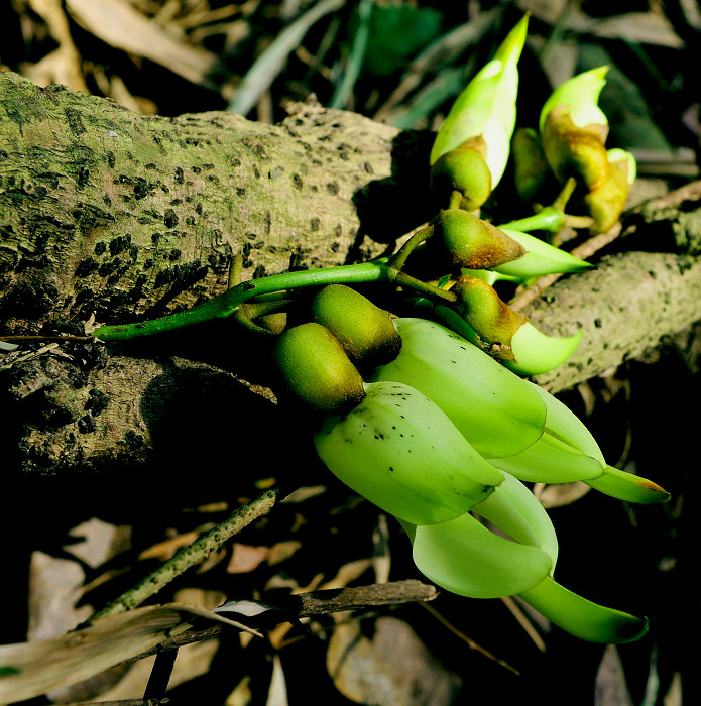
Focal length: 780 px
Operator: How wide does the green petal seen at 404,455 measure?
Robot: 2.0 centimetres
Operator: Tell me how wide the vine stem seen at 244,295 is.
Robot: 0.4 centimetres
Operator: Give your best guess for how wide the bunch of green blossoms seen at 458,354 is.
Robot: 8.7 centimetres
